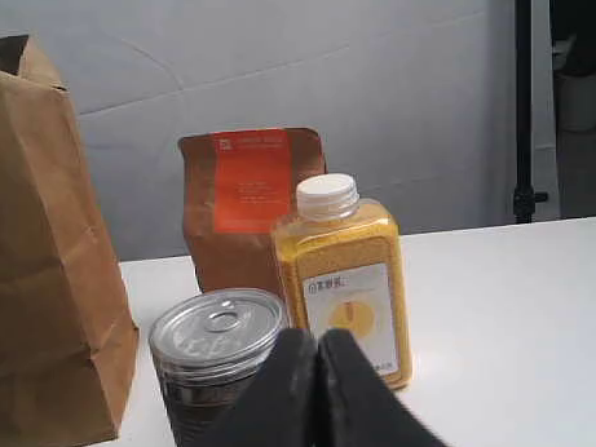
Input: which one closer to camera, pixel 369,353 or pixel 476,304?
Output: Pixel 369,353
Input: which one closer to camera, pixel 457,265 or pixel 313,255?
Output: Pixel 313,255
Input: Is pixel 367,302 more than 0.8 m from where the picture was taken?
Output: Nope
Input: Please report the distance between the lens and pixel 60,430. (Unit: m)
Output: 0.43 m
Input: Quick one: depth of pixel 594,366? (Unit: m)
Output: 0.43 m
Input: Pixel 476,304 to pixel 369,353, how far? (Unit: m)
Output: 0.14 m
